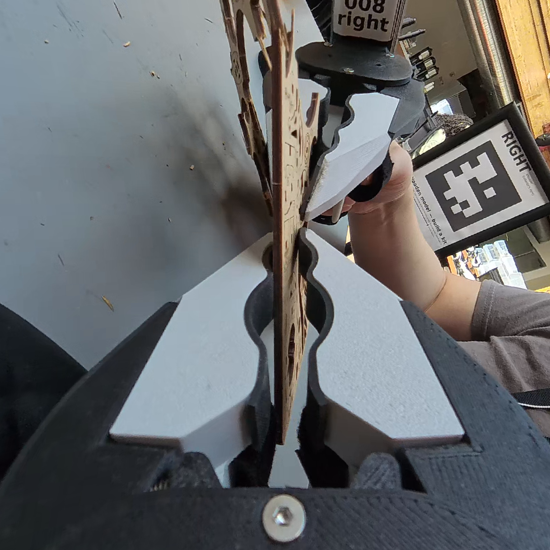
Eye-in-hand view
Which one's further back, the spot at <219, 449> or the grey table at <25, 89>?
The grey table at <25, 89>, I'd say.

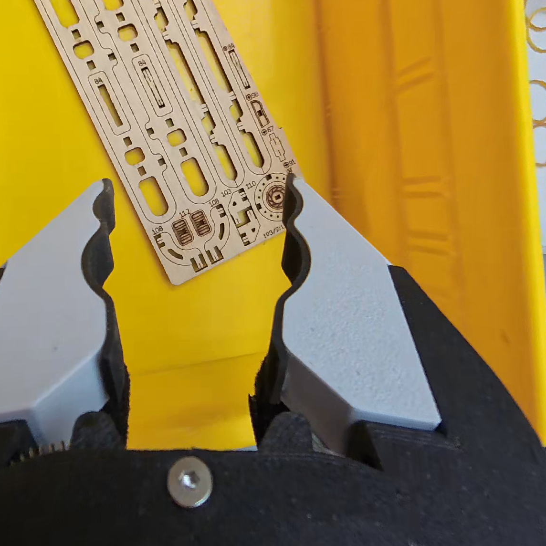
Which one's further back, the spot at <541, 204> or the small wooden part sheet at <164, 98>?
The spot at <541, 204>, I'd say.

